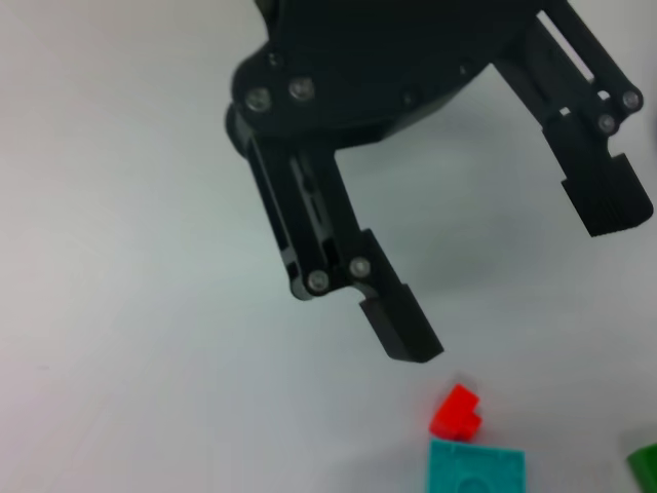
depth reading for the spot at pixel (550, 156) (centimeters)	28.5
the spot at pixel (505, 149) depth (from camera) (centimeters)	28.8
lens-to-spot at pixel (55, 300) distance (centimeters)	25.2
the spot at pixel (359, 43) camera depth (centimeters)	13.3
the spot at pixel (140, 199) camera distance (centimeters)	27.7
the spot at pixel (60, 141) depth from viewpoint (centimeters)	29.4
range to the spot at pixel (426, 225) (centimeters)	26.8
